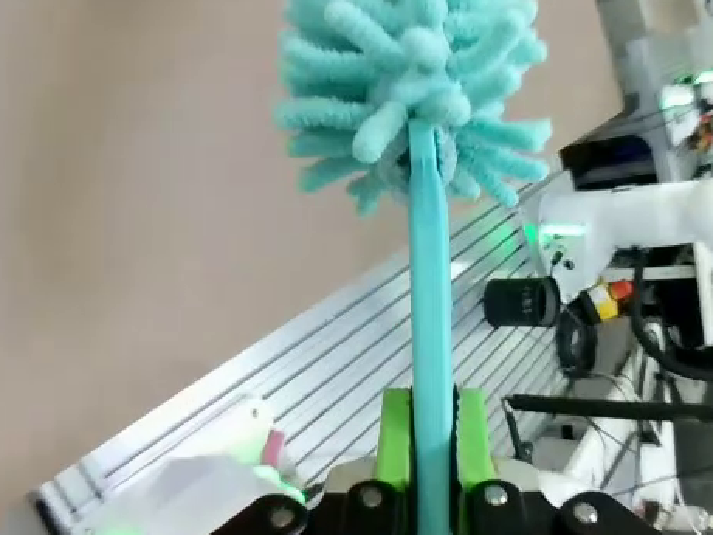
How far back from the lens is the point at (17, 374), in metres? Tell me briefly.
The distance between the lens and the point at (17, 374) is 0.296 metres.
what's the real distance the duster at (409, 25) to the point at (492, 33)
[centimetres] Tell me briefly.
Between the duster at (409, 25) and the point at (492, 33), the distance is 2.4 centimetres.
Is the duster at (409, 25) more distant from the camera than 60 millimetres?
Yes.
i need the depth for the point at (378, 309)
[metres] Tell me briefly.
The point at (378, 309) is at a depth of 0.716 metres.
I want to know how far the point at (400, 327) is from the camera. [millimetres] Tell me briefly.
The distance between the lens and the point at (400, 327) is 743 millimetres.
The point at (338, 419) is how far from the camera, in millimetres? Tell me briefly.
The point at (338, 419) has a depth from the camera of 657 millimetres.
